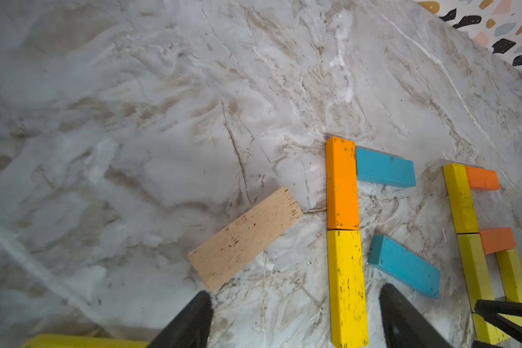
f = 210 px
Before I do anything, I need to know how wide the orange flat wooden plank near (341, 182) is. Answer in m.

0.031

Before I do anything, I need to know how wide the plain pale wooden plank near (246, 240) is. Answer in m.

0.030

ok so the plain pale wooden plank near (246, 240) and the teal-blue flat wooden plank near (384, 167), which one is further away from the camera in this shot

teal-blue flat wooden plank

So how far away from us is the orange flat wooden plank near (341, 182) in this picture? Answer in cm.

20.4

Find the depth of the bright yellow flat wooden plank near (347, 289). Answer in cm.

18.0

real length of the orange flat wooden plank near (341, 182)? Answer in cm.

8.7

